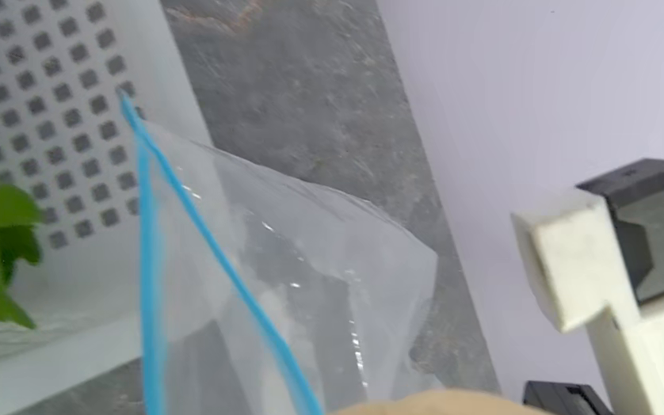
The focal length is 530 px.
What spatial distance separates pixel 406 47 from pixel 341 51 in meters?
0.167

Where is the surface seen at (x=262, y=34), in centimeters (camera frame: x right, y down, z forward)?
(-4.9, -13.2, 49.1)

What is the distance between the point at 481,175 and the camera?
2.216 ft

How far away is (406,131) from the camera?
642mm

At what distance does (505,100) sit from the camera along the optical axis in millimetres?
653

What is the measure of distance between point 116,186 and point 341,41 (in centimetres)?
38.4

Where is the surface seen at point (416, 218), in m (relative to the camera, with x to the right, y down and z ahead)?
(0.098, 0.011, 0.596)

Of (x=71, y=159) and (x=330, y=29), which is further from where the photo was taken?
(x=330, y=29)

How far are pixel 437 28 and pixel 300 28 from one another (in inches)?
9.19

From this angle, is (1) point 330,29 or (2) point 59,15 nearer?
(2) point 59,15

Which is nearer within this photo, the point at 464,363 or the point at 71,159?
the point at 71,159

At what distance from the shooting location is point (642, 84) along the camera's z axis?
564 mm

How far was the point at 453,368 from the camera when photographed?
0.558 meters

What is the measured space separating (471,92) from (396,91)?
0.101 m

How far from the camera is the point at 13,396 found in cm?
17.1

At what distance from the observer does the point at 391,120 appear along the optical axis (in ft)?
2.042

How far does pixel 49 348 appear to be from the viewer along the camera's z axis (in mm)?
182

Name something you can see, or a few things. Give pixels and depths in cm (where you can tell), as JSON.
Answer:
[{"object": "basket", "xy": [28, 10], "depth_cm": 26.1}, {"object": "zip-top bag", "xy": [275, 297]}]
